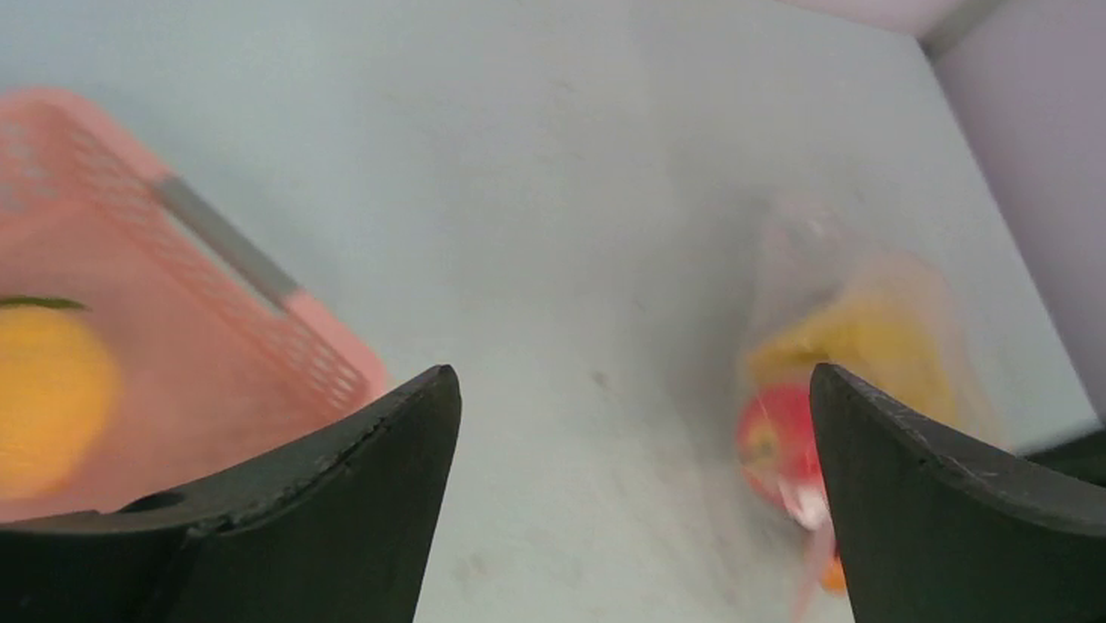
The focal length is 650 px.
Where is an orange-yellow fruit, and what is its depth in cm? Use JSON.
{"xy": [59, 372], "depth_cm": 27.0}
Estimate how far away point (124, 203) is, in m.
0.316
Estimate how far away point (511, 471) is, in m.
0.396
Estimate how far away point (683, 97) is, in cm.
60.6
